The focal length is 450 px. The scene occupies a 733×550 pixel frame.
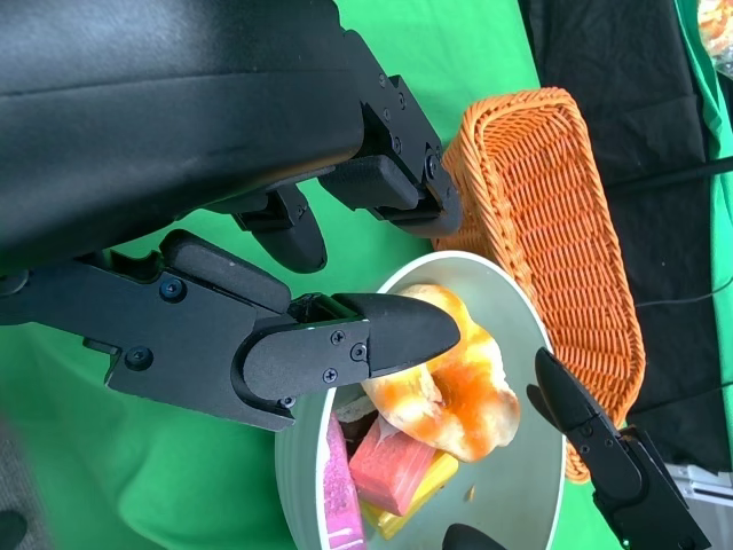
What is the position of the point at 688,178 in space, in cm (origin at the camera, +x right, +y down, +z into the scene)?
(56.4, -17.6, 79.3)

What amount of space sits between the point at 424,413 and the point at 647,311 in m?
0.893

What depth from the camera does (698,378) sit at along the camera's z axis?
923 mm

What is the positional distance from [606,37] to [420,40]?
615mm

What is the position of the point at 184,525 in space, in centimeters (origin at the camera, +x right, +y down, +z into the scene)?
(-9.8, 12.9, 22.9)

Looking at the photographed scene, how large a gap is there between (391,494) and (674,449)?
104.3 centimetres

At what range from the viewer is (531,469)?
326 millimetres

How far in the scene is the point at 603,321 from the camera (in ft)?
1.444

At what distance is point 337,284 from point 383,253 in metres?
0.050

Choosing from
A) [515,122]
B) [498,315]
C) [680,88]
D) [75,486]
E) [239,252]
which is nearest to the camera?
[75,486]

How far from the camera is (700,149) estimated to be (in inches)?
30.68

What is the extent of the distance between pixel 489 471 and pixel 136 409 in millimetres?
252

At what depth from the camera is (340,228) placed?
0.316m

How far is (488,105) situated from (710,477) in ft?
3.553

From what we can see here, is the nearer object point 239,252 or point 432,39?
point 239,252

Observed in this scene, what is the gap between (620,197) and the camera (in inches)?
35.11

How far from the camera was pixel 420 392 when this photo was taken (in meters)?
0.233

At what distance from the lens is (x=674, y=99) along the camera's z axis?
0.779 meters

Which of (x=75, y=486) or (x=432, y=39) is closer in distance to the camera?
(x=75, y=486)

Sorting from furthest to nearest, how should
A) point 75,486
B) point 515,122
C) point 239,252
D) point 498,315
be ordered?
1. point 515,122
2. point 498,315
3. point 239,252
4. point 75,486

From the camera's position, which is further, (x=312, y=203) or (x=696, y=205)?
(x=696, y=205)

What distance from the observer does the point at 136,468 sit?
218mm

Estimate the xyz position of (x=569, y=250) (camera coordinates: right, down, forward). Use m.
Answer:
(0.195, -0.026, 0.445)
